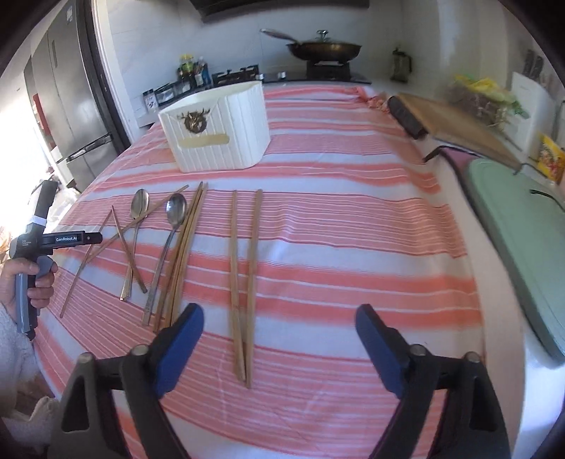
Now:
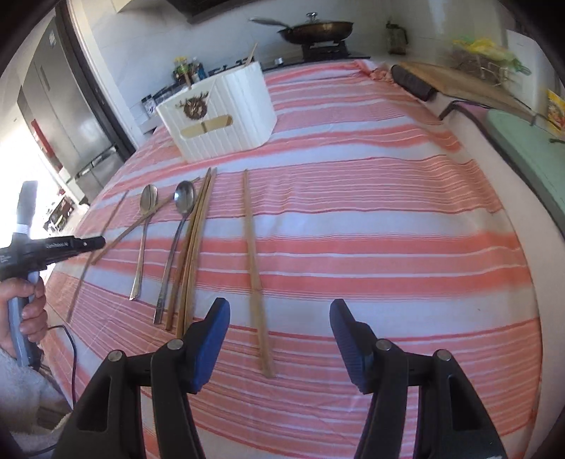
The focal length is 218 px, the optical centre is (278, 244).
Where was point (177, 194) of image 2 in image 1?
[169, 205]
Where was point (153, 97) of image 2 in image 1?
[154, 92]
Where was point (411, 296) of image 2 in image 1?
hidden
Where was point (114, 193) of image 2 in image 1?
[106, 187]
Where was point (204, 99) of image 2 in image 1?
[205, 115]
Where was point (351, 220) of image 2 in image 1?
[323, 253]
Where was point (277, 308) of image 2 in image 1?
[251, 323]
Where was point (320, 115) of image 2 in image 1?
[311, 142]
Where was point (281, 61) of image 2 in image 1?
[284, 75]
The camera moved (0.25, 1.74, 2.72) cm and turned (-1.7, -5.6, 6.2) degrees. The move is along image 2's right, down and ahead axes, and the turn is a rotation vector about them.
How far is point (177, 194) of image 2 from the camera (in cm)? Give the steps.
Same point in image 1: (169, 205)
Lens distortion: too large to triangulate
Estimated depth ~ 25.0 cm
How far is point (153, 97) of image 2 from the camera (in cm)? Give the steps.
Same point in image 1: (154, 92)
Lens distortion: too large to triangulate
Estimated depth ~ 71.3 cm
